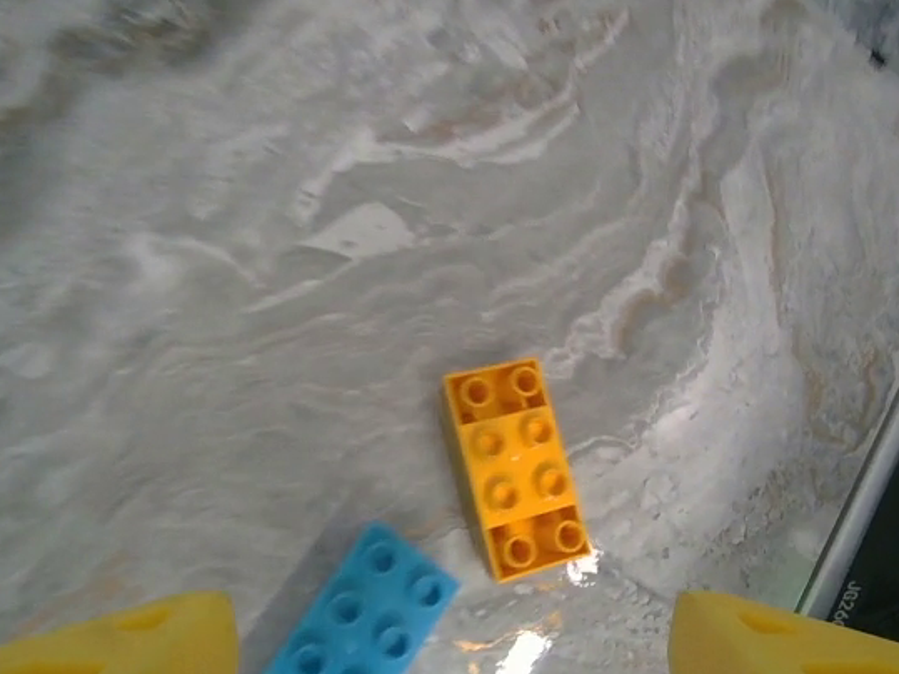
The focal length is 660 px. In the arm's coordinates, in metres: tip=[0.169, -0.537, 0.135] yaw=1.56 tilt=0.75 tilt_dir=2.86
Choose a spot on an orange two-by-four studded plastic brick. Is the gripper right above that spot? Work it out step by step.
Orange two-by-four studded plastic brick: at (517, 467)
Going straight down, the gripper lands at: (372, 597)
Offset right in the image ≈ 0.043 m
Offset up in the image ≈ 0.036 m
Image right, in the arm's axes = (cos(yaw), sin(yaw)) = (cos(1.56), sin(1.56)) = (0.011, 1.000)
Image up, in the arm's axes = (-sin(yaw), cos(yaw)) = (-1.000, 0.011)
Move = offset right × image right + offset up × image up = 0.043 × (0.011, 1.000) + 0.036 × (-1.000, 0.011) = (-0.036, 0.043) m
Goal = tip + move = (0.169, -0.537) + (-0.036, 0.043) = (0.133, -0.494) m
Distance to move = √((-0.036)² + 0.043²) = 0.056 m
Lined up (within 0.02 m)? 0.056 ≥ 0.02, so no
